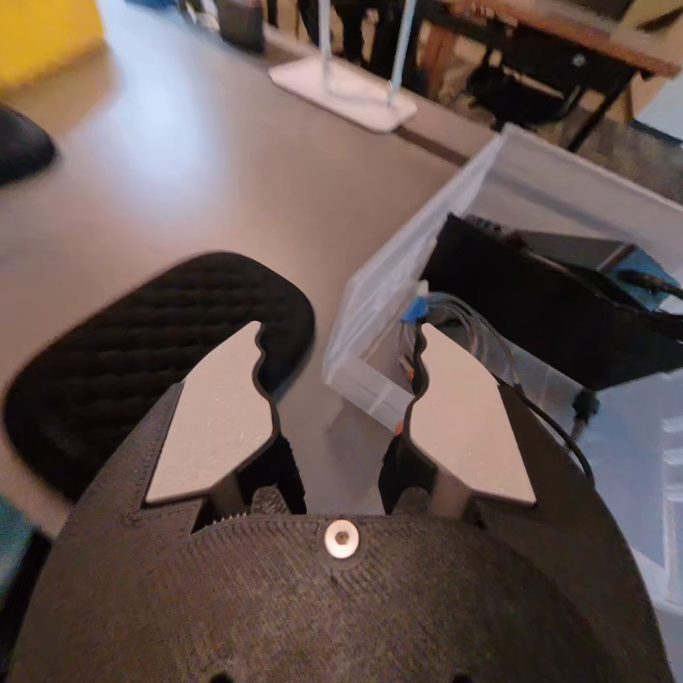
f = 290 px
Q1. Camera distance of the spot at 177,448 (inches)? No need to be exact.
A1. 3 inches

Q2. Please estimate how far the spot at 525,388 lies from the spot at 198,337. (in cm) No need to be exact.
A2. 26 centimetres

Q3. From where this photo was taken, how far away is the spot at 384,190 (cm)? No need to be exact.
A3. 36 centimetres

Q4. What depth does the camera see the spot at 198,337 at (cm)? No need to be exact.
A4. 19 centimetres

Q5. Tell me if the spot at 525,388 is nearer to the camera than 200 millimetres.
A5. no

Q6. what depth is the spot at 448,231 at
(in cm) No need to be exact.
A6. 23 centimetres

